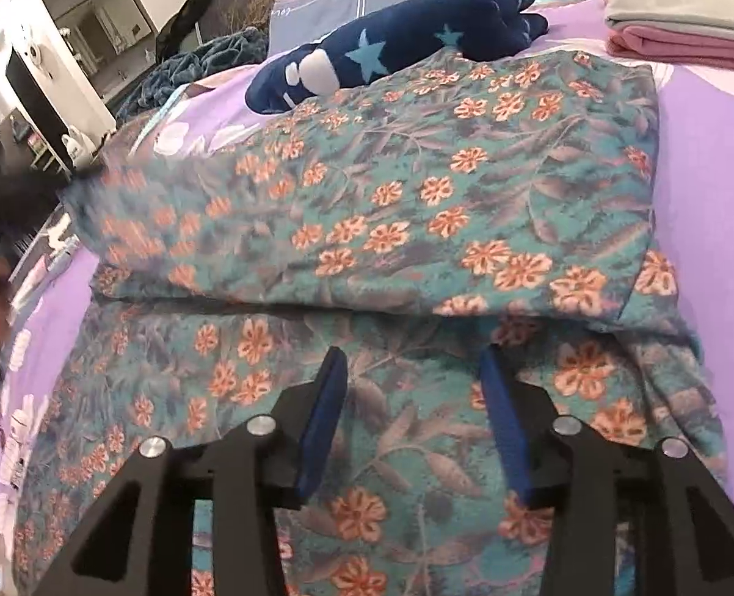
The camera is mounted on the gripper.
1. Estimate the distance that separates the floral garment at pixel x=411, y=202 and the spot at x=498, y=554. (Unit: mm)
141 mm
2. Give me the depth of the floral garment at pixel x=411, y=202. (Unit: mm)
163 mm
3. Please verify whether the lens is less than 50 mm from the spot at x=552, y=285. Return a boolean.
False
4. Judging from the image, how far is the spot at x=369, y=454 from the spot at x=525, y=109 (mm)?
180 mm
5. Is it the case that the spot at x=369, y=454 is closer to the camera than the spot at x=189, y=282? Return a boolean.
True
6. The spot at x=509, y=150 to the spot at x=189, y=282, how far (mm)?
188 mm
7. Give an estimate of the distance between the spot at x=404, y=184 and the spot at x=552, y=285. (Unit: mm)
95 mm
